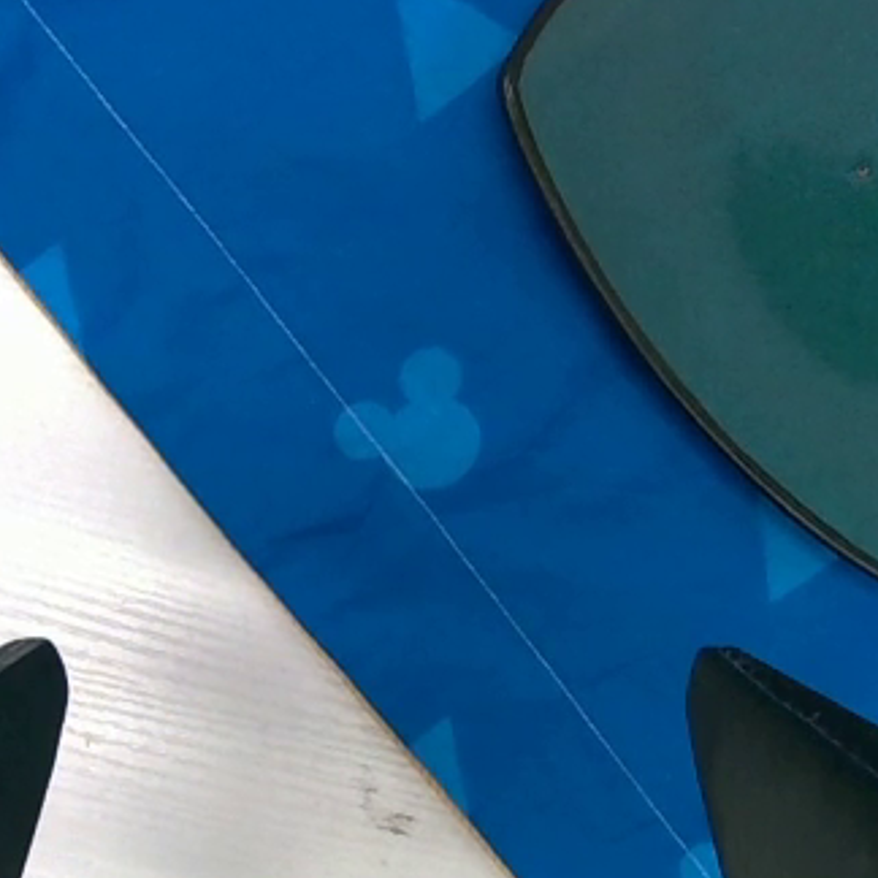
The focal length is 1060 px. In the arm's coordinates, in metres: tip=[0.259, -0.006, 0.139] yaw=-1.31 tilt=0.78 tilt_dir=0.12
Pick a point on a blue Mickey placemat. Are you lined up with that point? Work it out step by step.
Blue Mickey placemat: pixel (204, 96)
Going straight down, the gripper lands at: (328, 559)
Gap right in the image ≈ -0.029 m
Gap up in the image ≈ 0.112 m
Image right, in the arm's axes = (cos(yaw), sin(yaw)) = (cos(-1.31), sin(-1.31)) = (0.258, -0.966)
Image up, in the arm's axes = (-sin(yaw), cos(yaw)) = (0.966, 0.258)
Move = gap right · image right + gap up · image up = -0.029 · (0.258, -0.966) + 0.112 · (0.966, 0.258) = (0.101, 0.057) m
Target = tip + move = (0.259, -0.006) + (0.101, 0.057) = (0.360, 0.051) m
Length of the move = √(0.101² + 0.057²) = 0.116 m
Lined up (within 0.02 m)? 0.116 ≥ 0.02, so no
